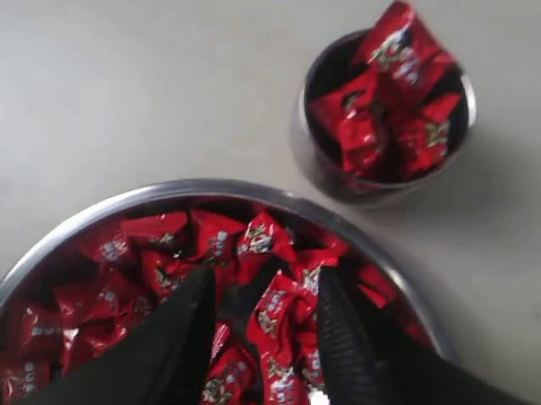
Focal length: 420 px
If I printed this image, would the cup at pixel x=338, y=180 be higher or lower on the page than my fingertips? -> higher
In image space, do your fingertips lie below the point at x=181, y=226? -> yes
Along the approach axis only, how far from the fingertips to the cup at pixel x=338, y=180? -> roughly 5.6 cm
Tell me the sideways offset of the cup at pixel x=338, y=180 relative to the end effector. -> right by 2.9 cm
